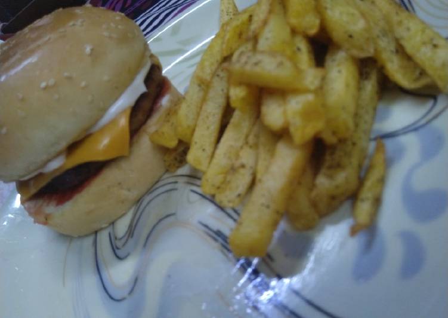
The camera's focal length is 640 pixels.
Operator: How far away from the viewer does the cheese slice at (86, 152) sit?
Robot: 336 millimetres.
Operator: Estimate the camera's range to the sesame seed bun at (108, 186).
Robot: 352 millimetres.
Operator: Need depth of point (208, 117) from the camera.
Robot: 306 millimetres.
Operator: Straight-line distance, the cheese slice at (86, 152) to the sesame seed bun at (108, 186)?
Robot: 26 millimetres.
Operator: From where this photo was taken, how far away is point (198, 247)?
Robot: 319 millimetres.
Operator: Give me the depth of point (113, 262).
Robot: 355 millimetres.
